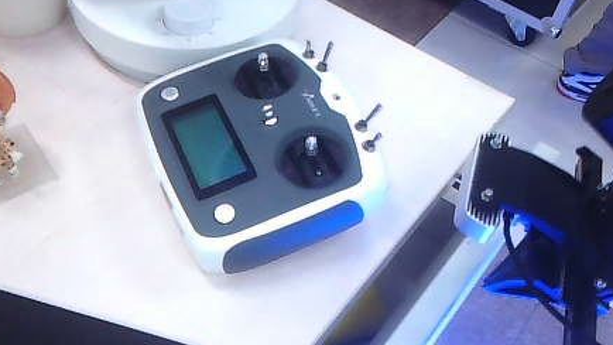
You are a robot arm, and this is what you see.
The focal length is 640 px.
1. Compute the position of the white-and-navy controller relative to the camera in meters. Axis convention: x forward, y right, z up.
(0.435, -0.018, 0.013)
2. Along the camera axes (x forward, y right, z up), how far is the mug from the camera in each direction? Give signed values in meters.
(0.542, -0.228, 0.156)
